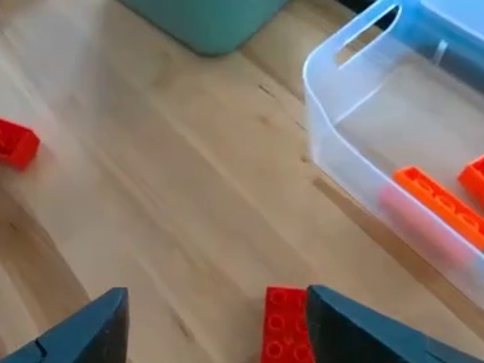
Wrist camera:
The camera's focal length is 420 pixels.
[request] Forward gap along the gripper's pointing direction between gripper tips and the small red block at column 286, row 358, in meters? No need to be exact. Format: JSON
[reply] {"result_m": 0.11}
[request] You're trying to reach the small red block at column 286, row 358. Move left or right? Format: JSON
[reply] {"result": "right"}
